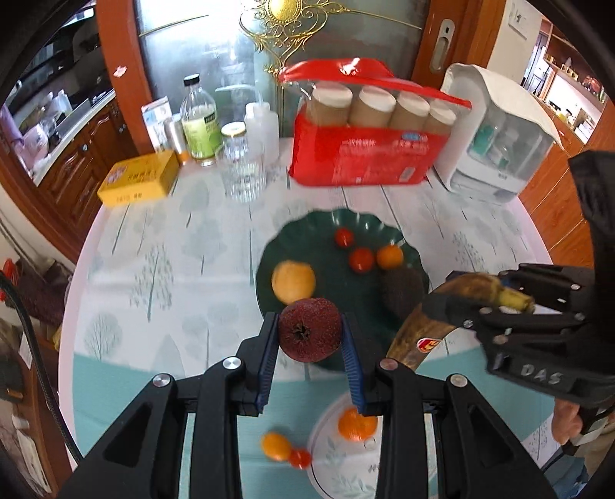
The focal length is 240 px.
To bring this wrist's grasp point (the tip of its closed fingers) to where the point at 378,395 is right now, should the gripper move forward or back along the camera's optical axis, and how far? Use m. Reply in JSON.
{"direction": "back", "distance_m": 0.065}

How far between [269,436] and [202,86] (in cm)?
63.9

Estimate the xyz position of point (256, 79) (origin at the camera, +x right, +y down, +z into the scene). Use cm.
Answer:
(-11.0, -39.7, 40.0)

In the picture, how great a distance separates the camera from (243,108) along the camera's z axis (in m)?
0.444

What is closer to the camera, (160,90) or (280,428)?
(280,428)

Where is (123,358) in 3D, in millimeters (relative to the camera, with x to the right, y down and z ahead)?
(-272, 147, 250)

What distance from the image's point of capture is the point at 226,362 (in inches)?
2.97

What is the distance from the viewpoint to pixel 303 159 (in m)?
0.363

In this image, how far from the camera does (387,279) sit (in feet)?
0.939

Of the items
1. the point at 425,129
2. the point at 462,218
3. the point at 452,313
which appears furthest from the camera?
the point at 462,218

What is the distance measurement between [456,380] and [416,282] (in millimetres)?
234

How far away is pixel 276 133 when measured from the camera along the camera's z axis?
0.403 meters

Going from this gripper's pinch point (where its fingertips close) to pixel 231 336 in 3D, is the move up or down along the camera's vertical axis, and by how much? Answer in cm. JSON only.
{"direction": "down", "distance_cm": 6.5}

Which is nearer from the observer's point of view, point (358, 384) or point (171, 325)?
point (358, 384)

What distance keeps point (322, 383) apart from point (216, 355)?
13.9 centimetres

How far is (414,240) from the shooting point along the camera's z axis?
1.254 ft

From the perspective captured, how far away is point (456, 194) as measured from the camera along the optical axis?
45.5cm

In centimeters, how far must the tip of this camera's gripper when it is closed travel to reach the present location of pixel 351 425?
18.1

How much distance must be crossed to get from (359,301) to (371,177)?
238 millimetres

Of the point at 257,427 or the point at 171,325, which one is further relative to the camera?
the point at 171,325

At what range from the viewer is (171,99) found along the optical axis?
1.260ft

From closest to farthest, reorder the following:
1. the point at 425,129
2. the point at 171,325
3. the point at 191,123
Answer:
the point at 171,325
the point at 425,129
the point at 191,123

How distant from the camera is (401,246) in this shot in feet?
1.136

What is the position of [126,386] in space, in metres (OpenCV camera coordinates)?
(-0.260, 0.184, 0.231)

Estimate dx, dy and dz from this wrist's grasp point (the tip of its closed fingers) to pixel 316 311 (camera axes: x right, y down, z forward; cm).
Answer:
(0.5, -1.0, -1.9)

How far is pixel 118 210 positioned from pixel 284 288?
0.419 m

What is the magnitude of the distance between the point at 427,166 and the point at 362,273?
0.265 meters
